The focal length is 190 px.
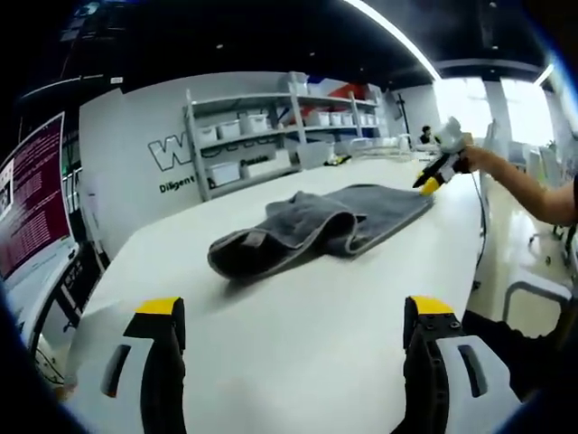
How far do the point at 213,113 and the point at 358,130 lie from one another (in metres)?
2.773

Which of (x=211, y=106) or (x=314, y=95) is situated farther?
(x=314, y=95)

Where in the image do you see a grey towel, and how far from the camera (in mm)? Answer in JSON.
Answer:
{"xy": [315, 221], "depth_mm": 325}

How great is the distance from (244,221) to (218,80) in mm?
3158

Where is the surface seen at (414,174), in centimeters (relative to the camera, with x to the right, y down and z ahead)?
(51.7, -18.1, 68.0)

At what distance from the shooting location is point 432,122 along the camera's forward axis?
4148 mm

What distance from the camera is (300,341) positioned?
0.494 feet

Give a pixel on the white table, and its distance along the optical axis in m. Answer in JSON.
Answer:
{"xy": [297, 343], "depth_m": 0.149}

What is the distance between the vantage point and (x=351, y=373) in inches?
4.20

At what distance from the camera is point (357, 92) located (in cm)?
417.5

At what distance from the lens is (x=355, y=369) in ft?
0.359

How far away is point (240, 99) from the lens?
7.138ft

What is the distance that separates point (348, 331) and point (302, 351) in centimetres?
4.5

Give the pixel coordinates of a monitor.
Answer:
[36, 208]

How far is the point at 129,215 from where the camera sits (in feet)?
6.115

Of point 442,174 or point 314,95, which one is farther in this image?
point 314,95

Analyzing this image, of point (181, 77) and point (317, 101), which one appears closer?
point (181, 77)

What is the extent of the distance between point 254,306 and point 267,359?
7.8 cm

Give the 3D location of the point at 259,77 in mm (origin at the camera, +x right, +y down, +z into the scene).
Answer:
(-622, -2590, 2839)

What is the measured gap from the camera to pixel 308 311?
0.186m
